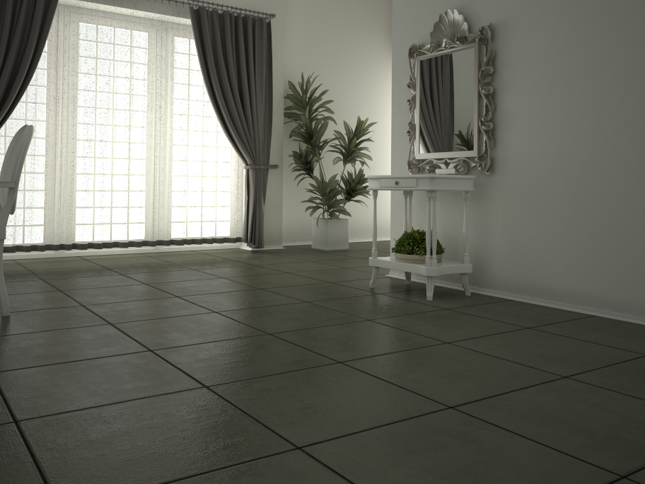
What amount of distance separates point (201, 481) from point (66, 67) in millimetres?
5225

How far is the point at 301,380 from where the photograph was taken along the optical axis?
7.78 feet

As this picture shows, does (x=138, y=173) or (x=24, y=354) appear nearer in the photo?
(x=24, y=354)

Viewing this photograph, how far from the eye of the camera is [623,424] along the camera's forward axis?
1969 millimetres

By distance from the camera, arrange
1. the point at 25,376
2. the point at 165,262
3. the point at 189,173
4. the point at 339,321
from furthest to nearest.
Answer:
the point at 189,173
the point at 165,262
the point at 339,321
the point at 25,376

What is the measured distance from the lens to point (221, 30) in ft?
21.4

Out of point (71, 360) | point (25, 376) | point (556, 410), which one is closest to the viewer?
point (556, 410)

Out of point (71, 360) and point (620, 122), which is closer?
point (71, 360)

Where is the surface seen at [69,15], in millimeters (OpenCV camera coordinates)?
(-2412, -2148, 5758)

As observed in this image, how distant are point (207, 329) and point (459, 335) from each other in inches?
48.9

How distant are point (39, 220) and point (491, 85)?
4.19 m

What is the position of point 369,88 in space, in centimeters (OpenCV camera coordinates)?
(64, -206, 827)

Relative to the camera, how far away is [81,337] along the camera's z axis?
298 cm

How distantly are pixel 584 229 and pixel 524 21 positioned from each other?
139 centimetres

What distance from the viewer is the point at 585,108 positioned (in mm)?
3609

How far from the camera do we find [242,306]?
377cm

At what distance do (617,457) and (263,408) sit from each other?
3.39ft

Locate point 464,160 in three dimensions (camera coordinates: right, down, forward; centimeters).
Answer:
(101, -58, 441)

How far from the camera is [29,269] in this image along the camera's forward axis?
527cm

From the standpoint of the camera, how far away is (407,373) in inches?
97.1

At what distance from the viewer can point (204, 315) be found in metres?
3.51

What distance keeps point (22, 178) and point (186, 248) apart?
6.12 feet

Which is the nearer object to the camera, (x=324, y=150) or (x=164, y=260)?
(x=164, y=260)
